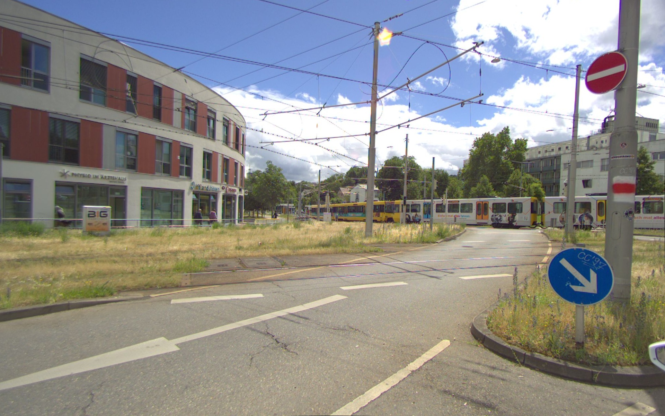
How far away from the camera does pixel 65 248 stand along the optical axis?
11.1 metres

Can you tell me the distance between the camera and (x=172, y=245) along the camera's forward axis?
12.3m

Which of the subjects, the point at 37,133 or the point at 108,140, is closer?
the point at 37,133

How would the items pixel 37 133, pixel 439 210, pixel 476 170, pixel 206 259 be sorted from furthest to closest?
pixel 476 170
pixel 439 210
pixel 37 133
pixel 206 259

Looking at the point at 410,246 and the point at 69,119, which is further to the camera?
the point at 69,119

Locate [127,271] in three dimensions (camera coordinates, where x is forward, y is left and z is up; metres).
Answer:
(7.78, 4.73, -1.34)

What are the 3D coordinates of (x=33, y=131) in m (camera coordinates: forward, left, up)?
(19.83, 17.52, 4.41)

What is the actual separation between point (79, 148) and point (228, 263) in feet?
63.8

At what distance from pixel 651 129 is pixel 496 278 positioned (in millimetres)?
90345

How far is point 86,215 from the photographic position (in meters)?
16.4

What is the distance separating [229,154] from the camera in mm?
37933

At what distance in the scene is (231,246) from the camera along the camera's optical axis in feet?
40.8

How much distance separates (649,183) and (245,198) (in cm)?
5884

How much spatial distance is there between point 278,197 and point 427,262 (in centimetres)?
3999

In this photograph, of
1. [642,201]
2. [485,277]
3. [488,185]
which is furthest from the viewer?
[488,185]

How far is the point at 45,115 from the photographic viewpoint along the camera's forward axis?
66.4ft

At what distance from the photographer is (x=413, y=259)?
396 inches

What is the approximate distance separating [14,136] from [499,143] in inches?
3245

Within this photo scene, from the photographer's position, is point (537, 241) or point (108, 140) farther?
point (108, 140)

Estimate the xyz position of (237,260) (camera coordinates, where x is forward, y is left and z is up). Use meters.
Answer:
(9.35, 2.69, -1.31)

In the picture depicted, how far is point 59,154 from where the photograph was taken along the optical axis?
21.0 meters

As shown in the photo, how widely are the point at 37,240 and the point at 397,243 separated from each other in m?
14.4

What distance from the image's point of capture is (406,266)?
8.92 meters
